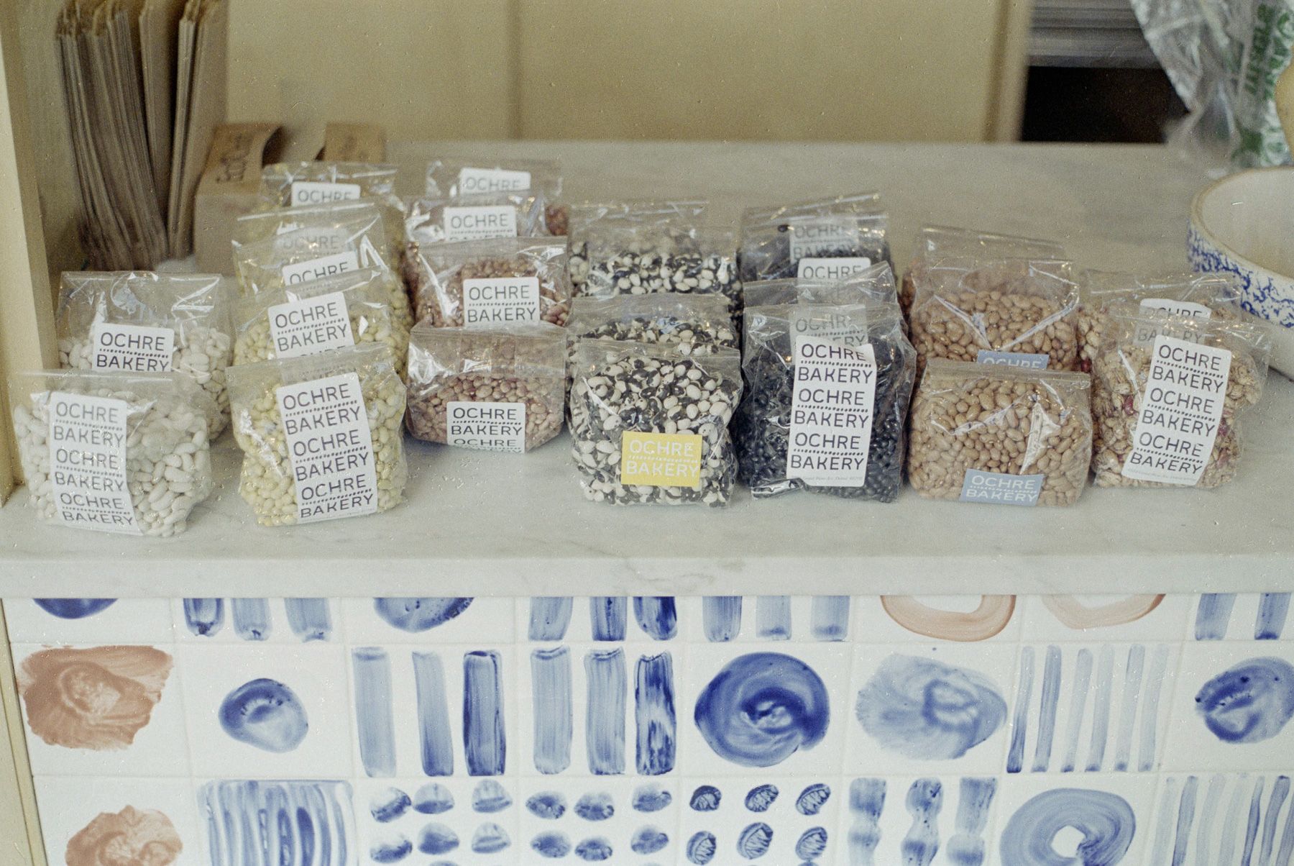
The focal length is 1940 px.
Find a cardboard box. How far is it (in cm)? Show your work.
Position in the image: (229, 189)
Edge pixels: (200, 271), (252, 123)
Size in pixels = sqrt((252 - 200)^2 + (271 - 123)^2) = 157 px
Physical size ≈ 14.1 cm
Depth = focal length * physical size / size in pixels = 1940 * 14.1 / 157 = 174.2 cm
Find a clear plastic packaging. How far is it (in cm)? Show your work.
Position in the image: (113, 448)
Edge pixels: (14, 422), (208, 474)
Size in pixels = sqrt((208 - 14)^2 + (474 - 422)^2) = 201 px
Physical size ≈ 14.6 cm
Depth = focal length * physical size / size in pixels = 1940 * 14.6 / 201 = 140.9 cm
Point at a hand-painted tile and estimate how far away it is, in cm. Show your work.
Position in the image: (268, 710)
Edge pixels: (184, 693), (352, 726)
Size in pixels = sqrt((352 - 184)^2 + (726 - 693)^2) = 171 px
Physical size ≈ 12.9 cm
Depth = focal length * physical size / size in pixels = 1940 * 12.9 / 171 = 146.4 cm
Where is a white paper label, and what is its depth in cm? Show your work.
Position in the image: (1177, 412)
Edge pixels: (1159, 480), (1197, 343)
Size in pixels = sqrt((1197 - 1159)^2 + (480 - 343)^2) = 142 px
Physical size ≈ 10.8 cm
Depth = focal length * physical size / size in pixels = 1940 * 10.8 / 142 = 147.5 cm
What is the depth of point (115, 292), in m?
1.524
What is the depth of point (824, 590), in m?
1.421
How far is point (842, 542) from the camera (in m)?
1.429
